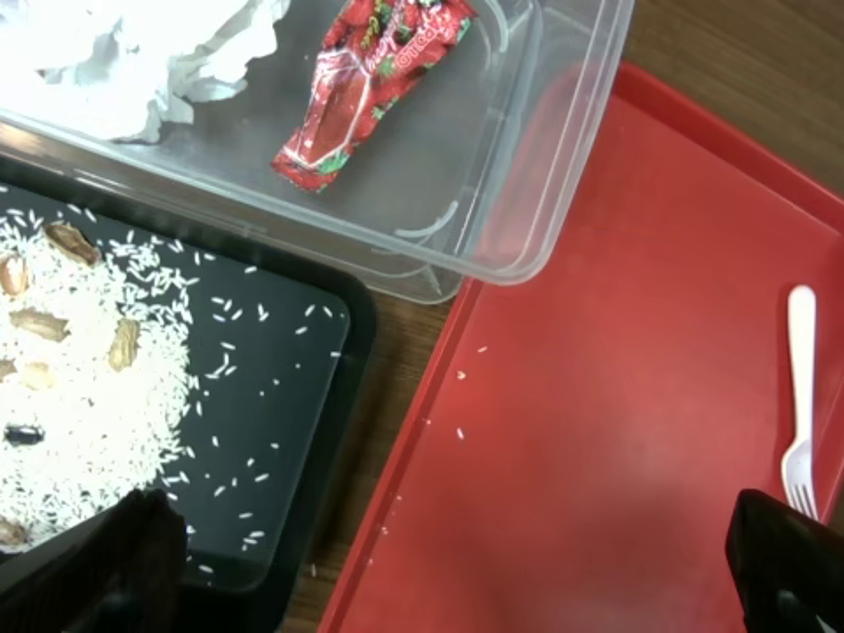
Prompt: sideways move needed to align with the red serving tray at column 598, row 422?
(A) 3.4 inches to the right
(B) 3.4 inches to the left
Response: A

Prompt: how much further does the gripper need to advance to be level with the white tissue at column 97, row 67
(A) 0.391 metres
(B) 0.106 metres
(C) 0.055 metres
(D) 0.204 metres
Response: D

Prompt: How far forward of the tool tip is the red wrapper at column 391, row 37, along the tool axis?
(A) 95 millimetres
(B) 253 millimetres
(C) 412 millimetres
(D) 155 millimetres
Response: B

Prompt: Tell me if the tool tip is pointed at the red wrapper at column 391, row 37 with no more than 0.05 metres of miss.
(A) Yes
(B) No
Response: B

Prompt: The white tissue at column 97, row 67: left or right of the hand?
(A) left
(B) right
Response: A

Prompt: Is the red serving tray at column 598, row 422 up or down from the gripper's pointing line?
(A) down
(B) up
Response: A

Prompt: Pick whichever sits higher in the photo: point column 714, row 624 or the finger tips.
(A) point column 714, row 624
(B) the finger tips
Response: B

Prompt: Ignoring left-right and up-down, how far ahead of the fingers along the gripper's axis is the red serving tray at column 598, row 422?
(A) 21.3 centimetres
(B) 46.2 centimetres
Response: A

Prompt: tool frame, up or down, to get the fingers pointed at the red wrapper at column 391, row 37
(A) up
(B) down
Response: A

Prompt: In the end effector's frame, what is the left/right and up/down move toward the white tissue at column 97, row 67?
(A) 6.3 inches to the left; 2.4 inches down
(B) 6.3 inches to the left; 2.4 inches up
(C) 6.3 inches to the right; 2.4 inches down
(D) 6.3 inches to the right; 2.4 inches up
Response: B

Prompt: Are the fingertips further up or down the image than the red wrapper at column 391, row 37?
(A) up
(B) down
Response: B

